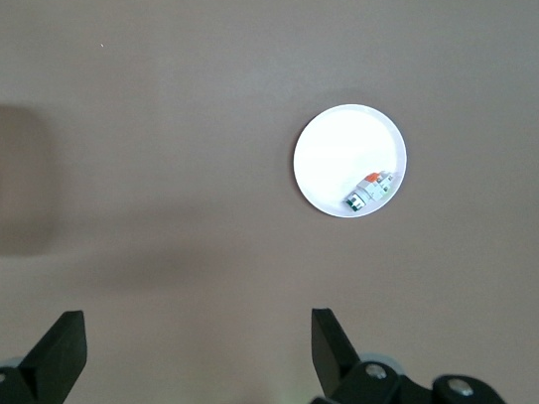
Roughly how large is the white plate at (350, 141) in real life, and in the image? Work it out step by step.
Actual span: about 18.4 cm
Opposite edges: (350, 104), (350, 216)
Apparent span = 216 - 104 = 112 px
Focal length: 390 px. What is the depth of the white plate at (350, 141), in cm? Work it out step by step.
Distance = focal length * actual span / apparent span = 390 * 18.4 / 112 = 64.1 cm
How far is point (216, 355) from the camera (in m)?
0.677
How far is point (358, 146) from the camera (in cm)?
63.2
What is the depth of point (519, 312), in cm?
66.9
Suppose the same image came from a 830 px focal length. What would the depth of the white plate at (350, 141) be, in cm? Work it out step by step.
Distance = focal length * actual span / apparent span = 830 * 18.4 / 112 = 136.4 cm
